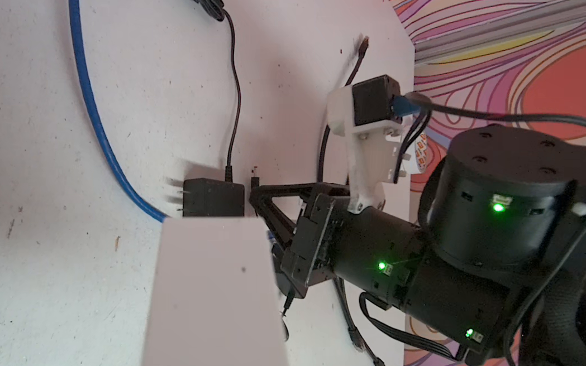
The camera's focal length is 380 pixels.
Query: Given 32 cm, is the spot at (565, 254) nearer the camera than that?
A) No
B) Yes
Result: B)
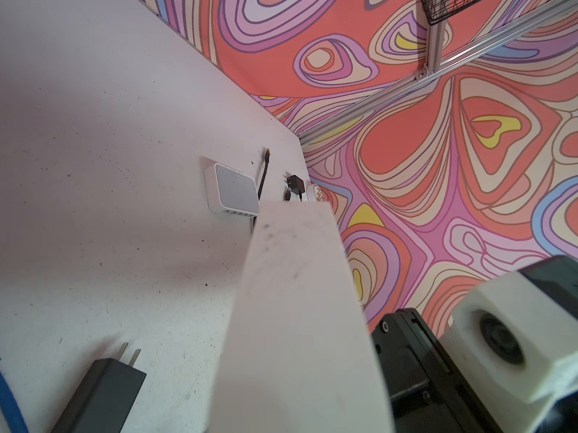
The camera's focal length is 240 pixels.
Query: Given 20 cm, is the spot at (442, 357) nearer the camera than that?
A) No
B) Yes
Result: B)
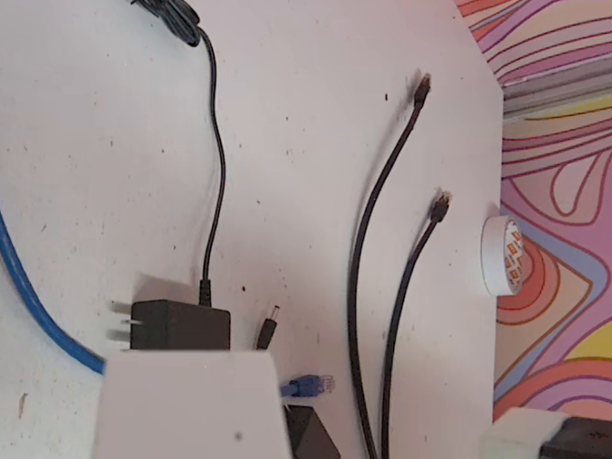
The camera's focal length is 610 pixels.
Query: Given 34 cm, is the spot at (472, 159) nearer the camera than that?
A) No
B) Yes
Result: A)
